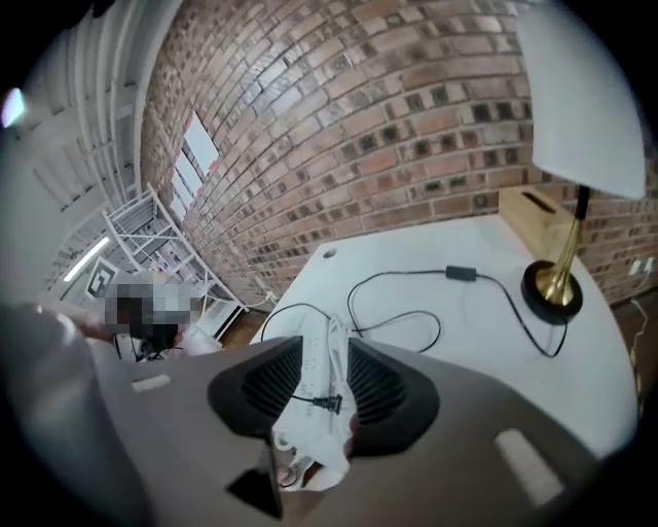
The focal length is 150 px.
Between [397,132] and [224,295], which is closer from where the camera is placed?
[397,132]

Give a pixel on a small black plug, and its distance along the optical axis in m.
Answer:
[327, 405], 0.169 m

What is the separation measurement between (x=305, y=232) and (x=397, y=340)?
56.3 cm

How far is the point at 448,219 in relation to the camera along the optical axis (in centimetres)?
40.9

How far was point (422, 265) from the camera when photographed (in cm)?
33.5

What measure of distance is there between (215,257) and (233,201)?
0.90 metres

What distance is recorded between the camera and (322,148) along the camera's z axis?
42.6cm

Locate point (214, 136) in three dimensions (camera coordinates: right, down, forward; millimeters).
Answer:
(-521, -578, 502)

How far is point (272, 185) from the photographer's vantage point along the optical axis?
0.59m

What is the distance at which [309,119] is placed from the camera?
1.228 ft

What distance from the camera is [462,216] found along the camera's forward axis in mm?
383

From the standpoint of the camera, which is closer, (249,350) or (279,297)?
(249,350)

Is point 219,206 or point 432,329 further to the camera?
point 219,206

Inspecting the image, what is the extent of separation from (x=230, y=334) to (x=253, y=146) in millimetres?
2037

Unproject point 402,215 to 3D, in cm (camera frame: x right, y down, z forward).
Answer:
(24.6, -15.2, 47.0)

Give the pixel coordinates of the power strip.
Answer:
(307, 433)

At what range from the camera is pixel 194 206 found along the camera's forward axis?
92.2 centimetres

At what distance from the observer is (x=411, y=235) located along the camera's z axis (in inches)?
17.36

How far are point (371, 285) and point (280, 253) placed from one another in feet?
2.07
